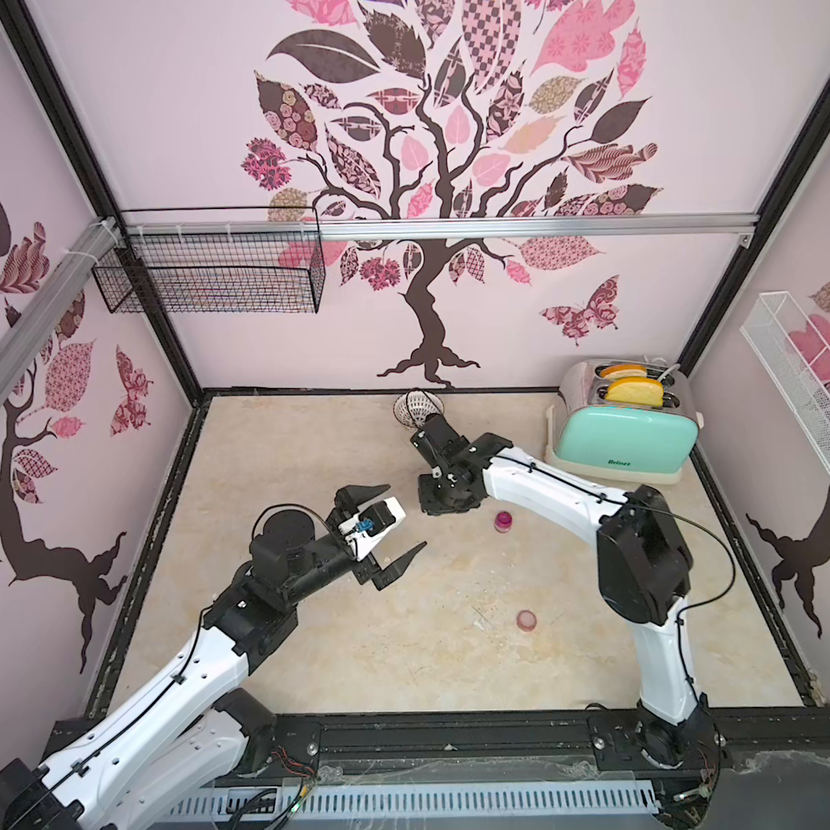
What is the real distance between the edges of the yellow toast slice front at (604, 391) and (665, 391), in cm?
10.9
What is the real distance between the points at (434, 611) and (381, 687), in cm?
15.3
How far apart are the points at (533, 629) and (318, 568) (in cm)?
44.6
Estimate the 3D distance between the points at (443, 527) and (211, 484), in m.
0.499
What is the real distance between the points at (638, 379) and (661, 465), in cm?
18.9
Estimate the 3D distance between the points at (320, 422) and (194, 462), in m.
0.292
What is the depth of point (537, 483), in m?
0.612
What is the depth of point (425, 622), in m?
0.880
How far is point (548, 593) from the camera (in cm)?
91.3
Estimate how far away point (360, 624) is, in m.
0.873
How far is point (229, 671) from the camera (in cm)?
51.1
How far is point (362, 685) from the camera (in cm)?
82.0
